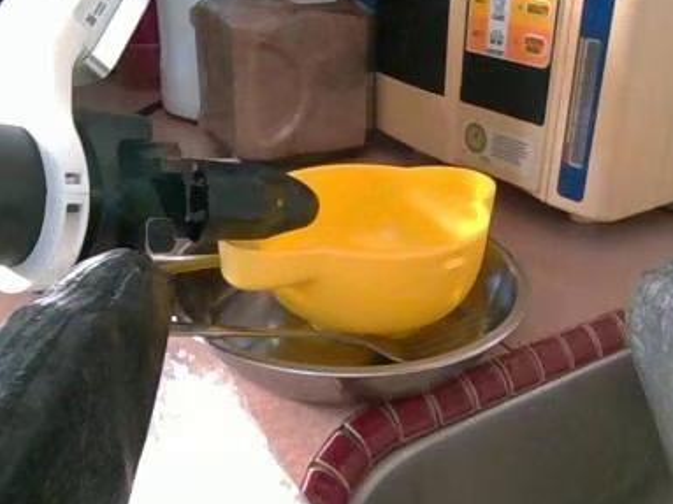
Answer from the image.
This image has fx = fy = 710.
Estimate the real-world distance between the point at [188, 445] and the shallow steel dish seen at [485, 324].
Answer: It comes to 15.4 centimetres.
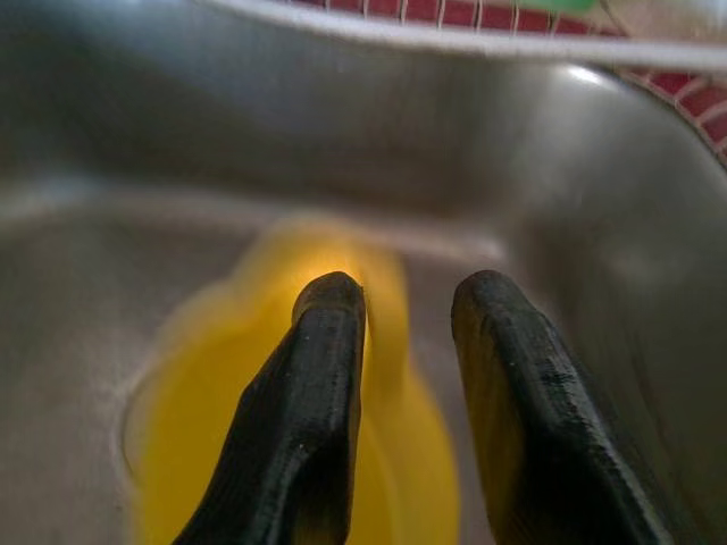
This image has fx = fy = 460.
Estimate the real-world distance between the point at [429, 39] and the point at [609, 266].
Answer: It comes to 14.4 centimetres.
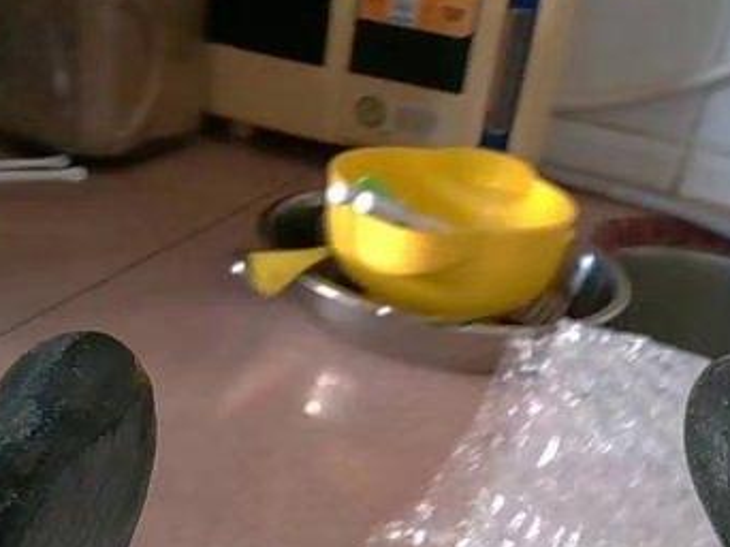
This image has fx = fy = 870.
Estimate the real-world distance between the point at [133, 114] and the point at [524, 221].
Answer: It comes to 23.5 centimetres.
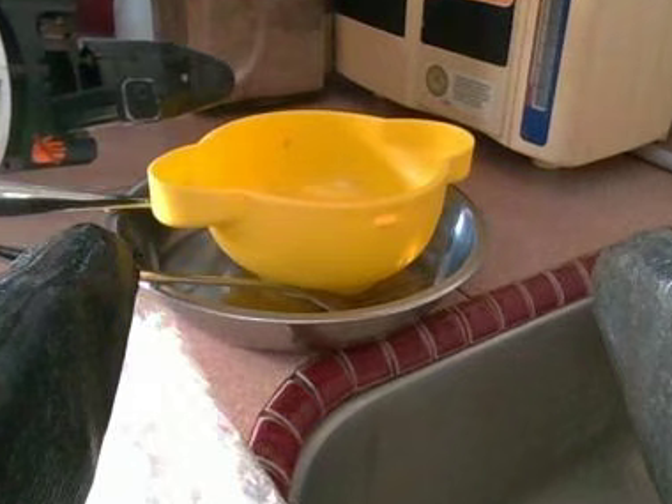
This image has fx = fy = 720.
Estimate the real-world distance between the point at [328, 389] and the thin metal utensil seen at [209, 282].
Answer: It comes to 6.2 centimetres.
